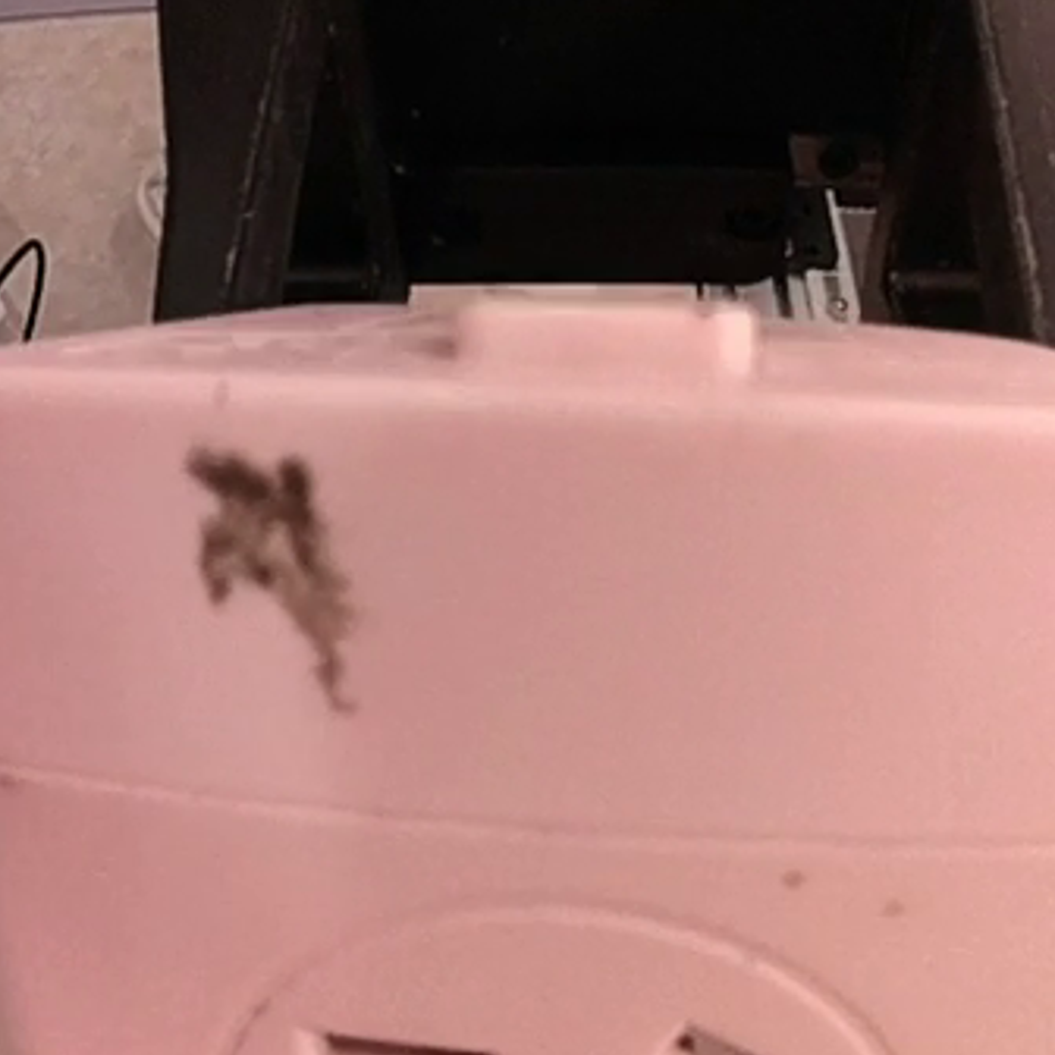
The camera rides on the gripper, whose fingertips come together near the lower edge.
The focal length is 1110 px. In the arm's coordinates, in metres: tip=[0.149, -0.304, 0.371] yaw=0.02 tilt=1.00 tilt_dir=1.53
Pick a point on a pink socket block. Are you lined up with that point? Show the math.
Pink socket block: pixel (544, 761)
Going straight down, the gripper lands at: (601, 1015)
Gap right in the image ≈ -0.008 m
Gap up in the image ≈ 0.007 m
Image right, in the arm's axes = (cos(yaw), sin(yaw)) = (cos(0.02), sin(0.02)) = (1.000, 0.020)
Image up, in the arm's axes = (-sin(yaw), cos(yaw)) = (-0.020, 1.000)
Move = gap right × image right + gap up × image up = -0.008 × (1.000, 0.020) + 0.007 × (-0.020, 1.000) = (-0.008, 0.007) m
Target = tip + move = (0.149, -0.304) + (-0.008, 0.007) = (0.141, -0.297) m
Length of the move = √((-0.008)² + 0.007²) = 0.011 m
Lined up (within 0.02 m)? 0.011 < 0.02, so yes
